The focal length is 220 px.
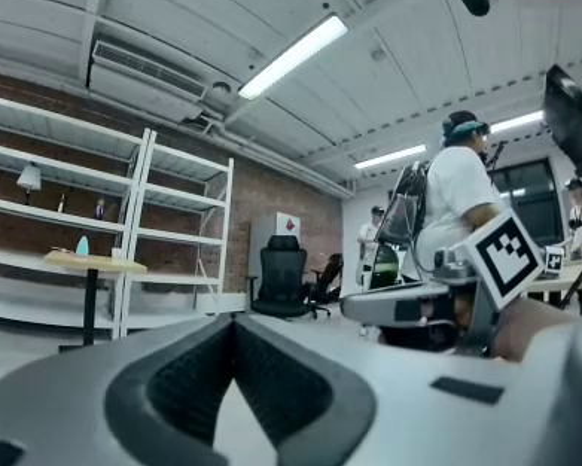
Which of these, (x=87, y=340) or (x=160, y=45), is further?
(x=160, y=45)

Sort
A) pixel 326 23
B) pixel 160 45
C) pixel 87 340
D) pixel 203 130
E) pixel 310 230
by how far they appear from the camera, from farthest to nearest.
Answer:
1. pixel 310 230
2. pixel 203 130
3. pixel 160 45
4. pixel 326 23
5. pixel 87 340

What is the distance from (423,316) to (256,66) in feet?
8.813

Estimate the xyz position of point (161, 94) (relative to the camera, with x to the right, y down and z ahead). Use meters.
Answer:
(-1.371, -1.536, 1.908)

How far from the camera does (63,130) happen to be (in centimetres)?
125.5

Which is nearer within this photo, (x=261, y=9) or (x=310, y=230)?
(x=261, y=9)

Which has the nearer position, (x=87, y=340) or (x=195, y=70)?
(x=87, y=340)

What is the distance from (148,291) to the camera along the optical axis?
2.212 m

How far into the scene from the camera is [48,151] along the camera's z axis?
1.366 meters

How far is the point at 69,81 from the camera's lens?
4.449ft

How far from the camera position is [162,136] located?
242.1cm

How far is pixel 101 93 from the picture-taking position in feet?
5.441

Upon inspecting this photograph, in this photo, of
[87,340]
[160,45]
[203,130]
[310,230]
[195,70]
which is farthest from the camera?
[310,230]

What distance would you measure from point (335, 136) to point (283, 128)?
2.929ft

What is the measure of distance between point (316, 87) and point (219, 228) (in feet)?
7.443

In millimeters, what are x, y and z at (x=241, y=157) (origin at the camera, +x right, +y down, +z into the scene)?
(-768, -1233, 3439)

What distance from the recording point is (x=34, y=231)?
4.294 ft

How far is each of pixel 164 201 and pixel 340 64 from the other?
2551 millimetres

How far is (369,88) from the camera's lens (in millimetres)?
2478

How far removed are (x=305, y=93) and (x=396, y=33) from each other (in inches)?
49.22

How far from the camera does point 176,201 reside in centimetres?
231.5

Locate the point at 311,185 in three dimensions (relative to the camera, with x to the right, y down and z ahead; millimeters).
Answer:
(469, -1020, 4867)

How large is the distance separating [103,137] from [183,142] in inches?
48.85
